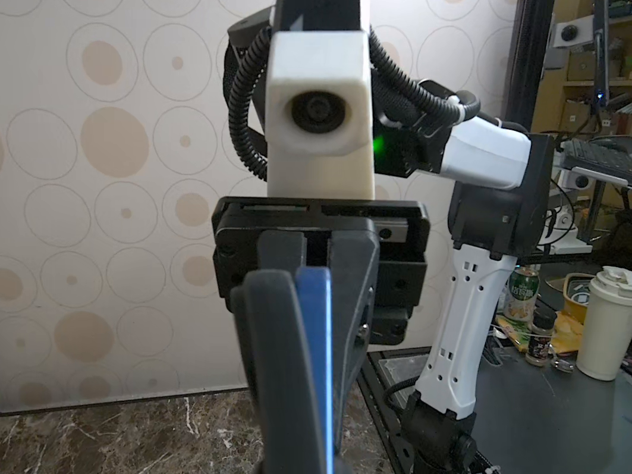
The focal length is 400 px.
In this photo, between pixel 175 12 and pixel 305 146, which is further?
pixel 175 12

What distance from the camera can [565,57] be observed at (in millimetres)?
717

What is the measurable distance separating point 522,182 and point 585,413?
502 millimetres

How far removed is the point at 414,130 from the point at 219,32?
0.467 meters

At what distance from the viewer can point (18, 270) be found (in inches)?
26.70

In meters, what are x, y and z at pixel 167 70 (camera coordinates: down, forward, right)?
(-0.246, 0.632, -0.236)

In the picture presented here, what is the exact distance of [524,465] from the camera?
614mm

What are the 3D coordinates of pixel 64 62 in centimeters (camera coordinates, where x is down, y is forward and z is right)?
(-24.8, 60.2, -38.6)

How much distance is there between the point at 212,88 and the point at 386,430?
1.985 ft

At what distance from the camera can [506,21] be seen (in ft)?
2.326

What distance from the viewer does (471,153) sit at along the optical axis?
393mm

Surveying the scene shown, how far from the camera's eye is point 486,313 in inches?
19.40

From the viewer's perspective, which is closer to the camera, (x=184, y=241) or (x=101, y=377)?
(x=184, y=241)

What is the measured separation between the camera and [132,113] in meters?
0.640

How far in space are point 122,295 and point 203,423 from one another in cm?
26.6

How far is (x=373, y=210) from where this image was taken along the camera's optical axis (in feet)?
0.624

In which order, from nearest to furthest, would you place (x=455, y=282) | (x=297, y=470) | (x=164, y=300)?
1. (x=297, y=470)
2. (x=455, y=282)
3. (x=164, y=300)
